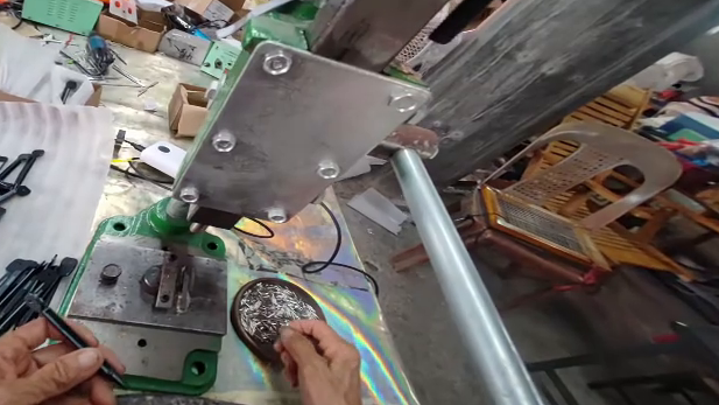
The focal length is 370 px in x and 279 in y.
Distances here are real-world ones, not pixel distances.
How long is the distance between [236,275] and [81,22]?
2.730 feet

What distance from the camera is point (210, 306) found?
0.36 meters

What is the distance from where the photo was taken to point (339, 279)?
1.893 feet

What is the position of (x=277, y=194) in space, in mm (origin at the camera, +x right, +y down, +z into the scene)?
(-43, -5, 207)

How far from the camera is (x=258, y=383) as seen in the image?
39.2 centimetres

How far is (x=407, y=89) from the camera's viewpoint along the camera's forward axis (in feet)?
0.52

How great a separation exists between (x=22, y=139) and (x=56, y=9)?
1.754 feet

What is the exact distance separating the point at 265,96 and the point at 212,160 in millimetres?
55

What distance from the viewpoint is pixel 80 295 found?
286mm

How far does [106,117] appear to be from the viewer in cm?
43.0

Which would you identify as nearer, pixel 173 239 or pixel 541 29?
pixel 173 239

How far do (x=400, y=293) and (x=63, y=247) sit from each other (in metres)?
1.35

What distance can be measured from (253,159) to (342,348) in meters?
0.27

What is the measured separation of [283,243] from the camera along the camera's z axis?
1.852ft

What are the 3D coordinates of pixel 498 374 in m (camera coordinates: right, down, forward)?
(0.043, 0.079, 0.170)

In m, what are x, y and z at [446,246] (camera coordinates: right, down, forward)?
(0.036, 0.026, 0.207)

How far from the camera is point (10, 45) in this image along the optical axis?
347 millimetres

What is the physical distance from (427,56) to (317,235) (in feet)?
5.08

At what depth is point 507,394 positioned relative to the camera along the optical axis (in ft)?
0.54

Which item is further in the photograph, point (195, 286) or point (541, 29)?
point (541, 29)
